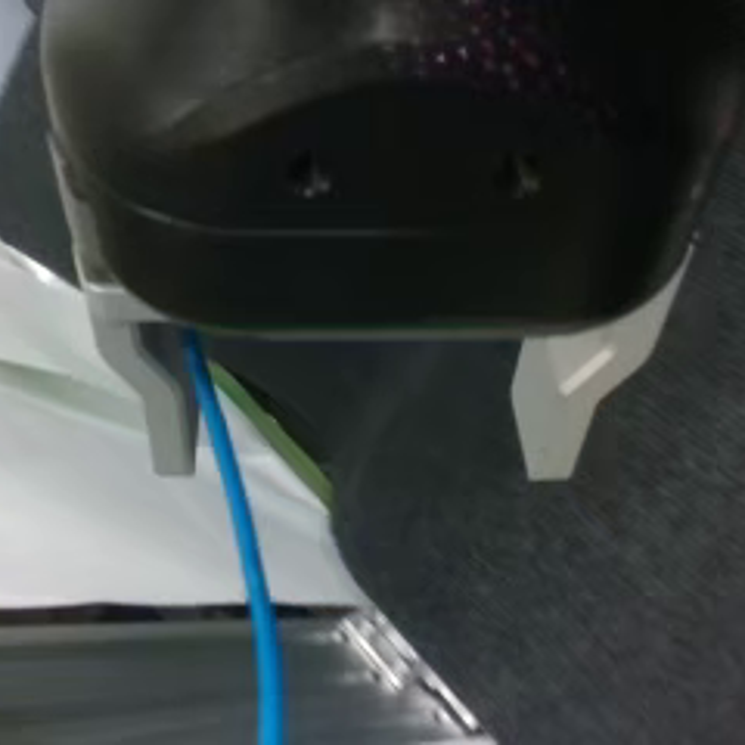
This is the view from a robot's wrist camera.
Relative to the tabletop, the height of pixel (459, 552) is 74 mm.
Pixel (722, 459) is 203 mm above the tabletop.
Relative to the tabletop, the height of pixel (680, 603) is 134 mm.
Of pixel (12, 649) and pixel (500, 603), pixel (500, 603) is higher.
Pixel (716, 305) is 262 mm above the tabletop.
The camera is 218 mm above the tabletop.
